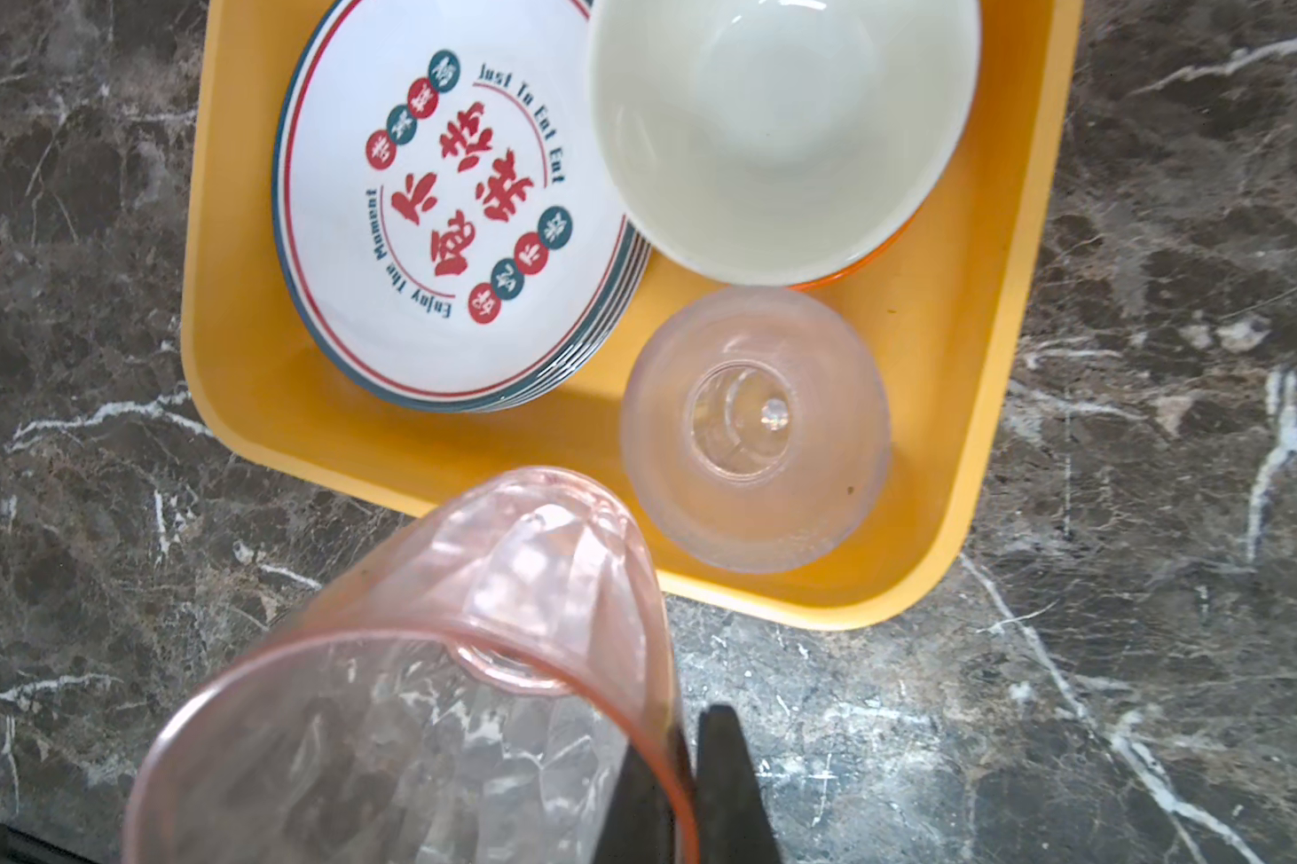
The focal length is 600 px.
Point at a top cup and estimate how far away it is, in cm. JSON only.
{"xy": [786, 1], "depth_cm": 20.6}
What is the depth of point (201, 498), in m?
0.38
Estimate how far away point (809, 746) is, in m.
0.28
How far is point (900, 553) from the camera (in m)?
0.22
